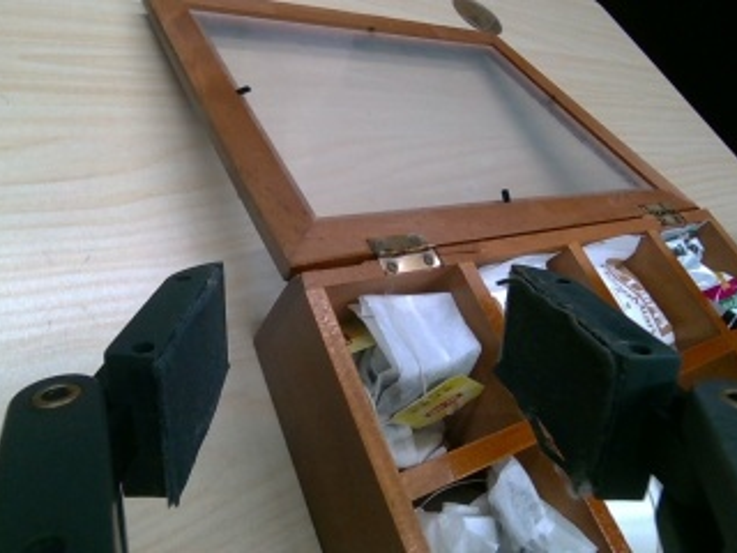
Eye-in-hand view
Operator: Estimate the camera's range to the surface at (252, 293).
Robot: 19.6 cm
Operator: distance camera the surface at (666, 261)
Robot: 24.9 cm
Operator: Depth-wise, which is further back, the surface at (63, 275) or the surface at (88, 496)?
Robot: the surface at (63, 275)
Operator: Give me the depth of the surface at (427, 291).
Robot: 18.3 cm
